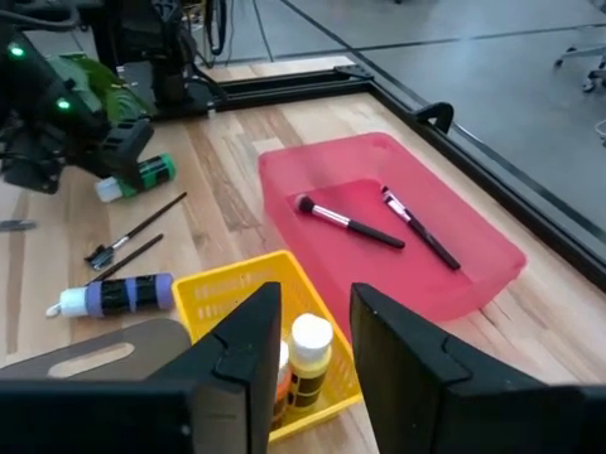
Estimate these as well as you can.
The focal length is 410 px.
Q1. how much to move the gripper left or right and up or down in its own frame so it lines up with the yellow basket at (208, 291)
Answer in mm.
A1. It's 74mm left and 130mm down.

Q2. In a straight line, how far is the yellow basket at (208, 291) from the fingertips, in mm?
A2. Estimated at 276mm.

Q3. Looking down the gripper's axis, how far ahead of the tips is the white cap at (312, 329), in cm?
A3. 13.8cm from the fingertips.

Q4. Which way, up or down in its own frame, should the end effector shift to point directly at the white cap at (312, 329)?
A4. Move the gripper down.

